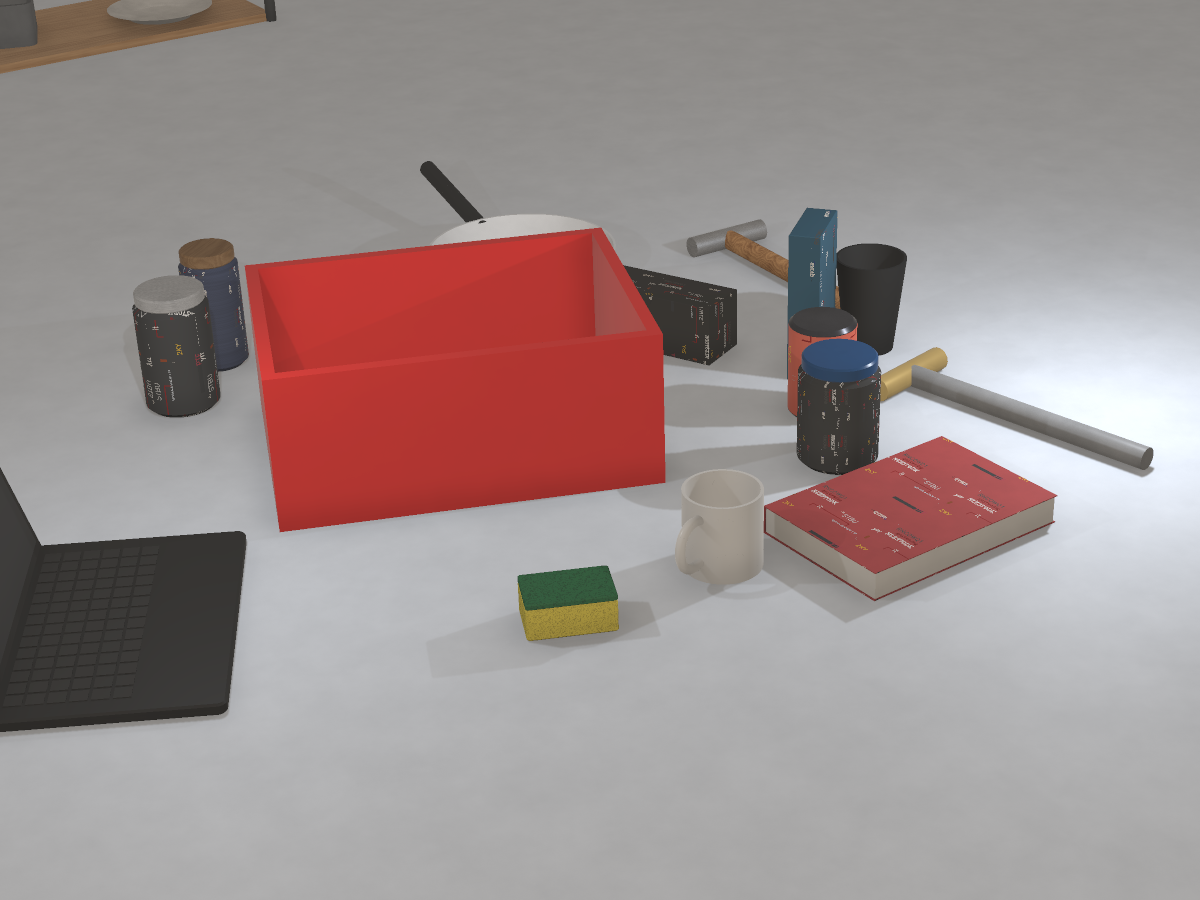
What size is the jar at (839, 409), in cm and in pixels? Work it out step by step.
Real size ≈ 14.0 cm
Edges: (839, 339), (839, 474)
Apparent size = 474 − 339 = 135 px
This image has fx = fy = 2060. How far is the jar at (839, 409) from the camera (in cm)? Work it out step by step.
Depth = focal length × real size ÷ apparent size = 2060 × 14.0 ÷ 135 = 213.6 cm
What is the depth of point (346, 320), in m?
2.298
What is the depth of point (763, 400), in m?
2.307
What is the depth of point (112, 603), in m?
1.941
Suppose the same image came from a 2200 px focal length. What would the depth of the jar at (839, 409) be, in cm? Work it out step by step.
Depth = focal length × real size ÷ apparent size = 2200 × 14.0 ÷ 135 = 228.1 cm
